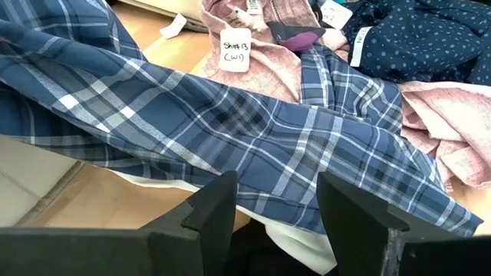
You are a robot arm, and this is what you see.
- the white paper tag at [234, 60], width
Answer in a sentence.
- The estimated width of the white paper tag at [234, 60] is 3.4 centimetres.
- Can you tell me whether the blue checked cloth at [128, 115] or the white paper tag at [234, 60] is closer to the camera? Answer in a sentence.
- Comparing the blue checked cloth at [128, 115] with the white paper tag at [234, 60], the nearer to the camera is the blue checked cloth.
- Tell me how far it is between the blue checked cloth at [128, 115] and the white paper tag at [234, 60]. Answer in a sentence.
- The blue checked cloth at [128, 115] and the white paper tag at [234, 60] are 17.9 centimetres apart.
